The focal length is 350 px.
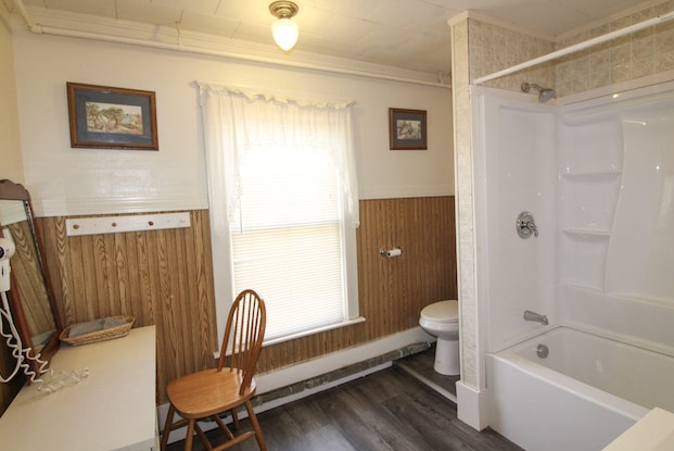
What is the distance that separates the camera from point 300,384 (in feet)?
7.64

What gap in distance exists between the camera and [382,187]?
2.64 meters

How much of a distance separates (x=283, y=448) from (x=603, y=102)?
2.68 meters

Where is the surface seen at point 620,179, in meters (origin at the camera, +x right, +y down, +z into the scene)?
(1.67, -0.27, 2.07)

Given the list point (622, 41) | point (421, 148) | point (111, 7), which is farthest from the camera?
point (421, 148)

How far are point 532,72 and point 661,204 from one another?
1036mm

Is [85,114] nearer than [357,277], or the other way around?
[85,114]

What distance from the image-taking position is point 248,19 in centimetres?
184

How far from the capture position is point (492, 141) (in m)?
1.95

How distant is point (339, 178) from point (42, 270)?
1.68 metres

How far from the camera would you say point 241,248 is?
217 centimetres

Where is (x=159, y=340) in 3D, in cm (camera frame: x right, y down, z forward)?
(-98, 64, 196)

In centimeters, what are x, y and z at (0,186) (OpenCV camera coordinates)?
(-123, -14, 130)

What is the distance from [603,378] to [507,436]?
2.40 feet

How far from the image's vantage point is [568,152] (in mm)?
2290

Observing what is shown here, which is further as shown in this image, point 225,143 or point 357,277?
point 357,277

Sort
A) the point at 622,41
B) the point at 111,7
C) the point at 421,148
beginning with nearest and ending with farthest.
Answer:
the point at 111,7 < the point at 622,41 < the point at 421,148

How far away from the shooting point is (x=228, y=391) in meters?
1.66

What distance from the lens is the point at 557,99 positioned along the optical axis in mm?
2286

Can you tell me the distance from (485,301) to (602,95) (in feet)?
4.63

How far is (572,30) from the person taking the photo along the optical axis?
7.12ft

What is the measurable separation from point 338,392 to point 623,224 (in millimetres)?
2057
